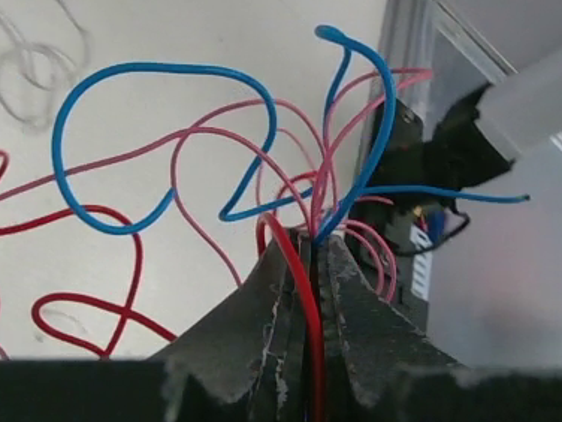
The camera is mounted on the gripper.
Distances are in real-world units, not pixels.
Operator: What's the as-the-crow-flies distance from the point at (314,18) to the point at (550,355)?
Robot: 0.531 m
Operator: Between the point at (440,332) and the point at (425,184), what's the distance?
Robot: 0.171 m
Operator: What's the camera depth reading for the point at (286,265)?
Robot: 0.117 m
